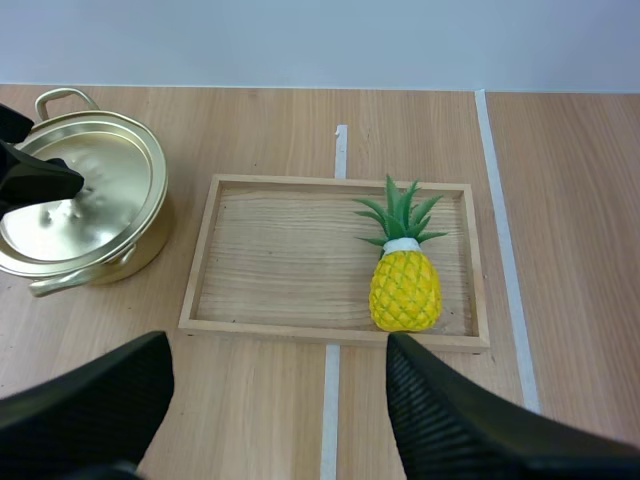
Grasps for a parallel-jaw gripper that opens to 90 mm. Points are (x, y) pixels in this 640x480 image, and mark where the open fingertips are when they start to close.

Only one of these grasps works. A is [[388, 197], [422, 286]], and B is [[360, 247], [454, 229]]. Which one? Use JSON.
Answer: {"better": "B", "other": "too_narrow"}

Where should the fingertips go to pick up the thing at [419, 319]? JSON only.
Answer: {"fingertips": [[366, 246], [450, 236]]}

